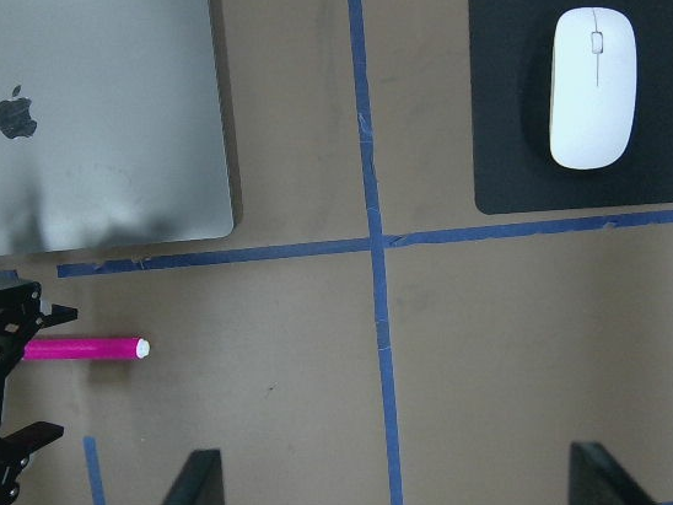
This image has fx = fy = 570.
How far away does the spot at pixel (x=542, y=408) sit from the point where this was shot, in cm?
45.3cm
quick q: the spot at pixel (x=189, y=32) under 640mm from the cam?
Yes
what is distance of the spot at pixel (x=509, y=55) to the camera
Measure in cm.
41.5cm
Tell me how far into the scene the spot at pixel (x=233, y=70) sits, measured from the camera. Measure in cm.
42.3cm
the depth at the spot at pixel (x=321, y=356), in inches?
17.9in
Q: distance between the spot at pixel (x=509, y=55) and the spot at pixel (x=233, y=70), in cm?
20.2cm
